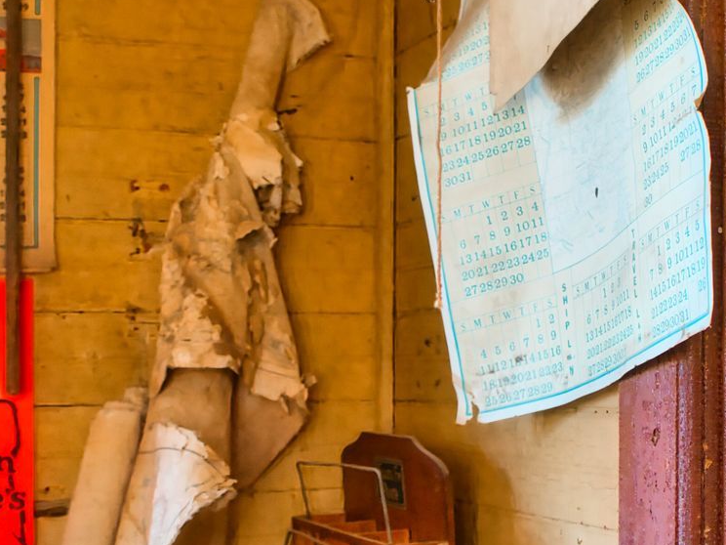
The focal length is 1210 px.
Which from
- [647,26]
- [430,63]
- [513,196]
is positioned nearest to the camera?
[647,26]

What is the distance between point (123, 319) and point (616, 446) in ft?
3.84

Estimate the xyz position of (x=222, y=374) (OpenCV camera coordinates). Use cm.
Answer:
(-28, 20, 243)

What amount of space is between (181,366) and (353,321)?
0.46m

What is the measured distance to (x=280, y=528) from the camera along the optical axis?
2.61 meters

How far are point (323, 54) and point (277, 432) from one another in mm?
838

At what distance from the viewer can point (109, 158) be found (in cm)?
257

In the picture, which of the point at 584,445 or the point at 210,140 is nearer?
the point at 584,445

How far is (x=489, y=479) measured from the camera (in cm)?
221

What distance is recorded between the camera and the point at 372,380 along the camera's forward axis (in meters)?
2.68

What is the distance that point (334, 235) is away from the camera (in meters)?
2.68

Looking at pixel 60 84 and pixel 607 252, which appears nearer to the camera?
pixel 607 252

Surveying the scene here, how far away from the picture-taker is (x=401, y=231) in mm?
2608

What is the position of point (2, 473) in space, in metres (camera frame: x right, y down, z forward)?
(-0.71, 0.40, 2.46)

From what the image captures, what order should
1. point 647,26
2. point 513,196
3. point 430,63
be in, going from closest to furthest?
point 647,26 < point 513,196 < point 430,63

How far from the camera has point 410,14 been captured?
2.65m

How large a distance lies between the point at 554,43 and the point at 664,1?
0.16 metres

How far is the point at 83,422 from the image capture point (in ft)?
8.24

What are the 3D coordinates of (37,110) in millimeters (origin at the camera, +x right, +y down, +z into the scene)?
(-660, -328, 2531)

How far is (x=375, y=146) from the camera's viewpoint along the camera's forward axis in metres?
2.72

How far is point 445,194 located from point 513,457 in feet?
1.57

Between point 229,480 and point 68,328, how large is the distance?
1.68ft
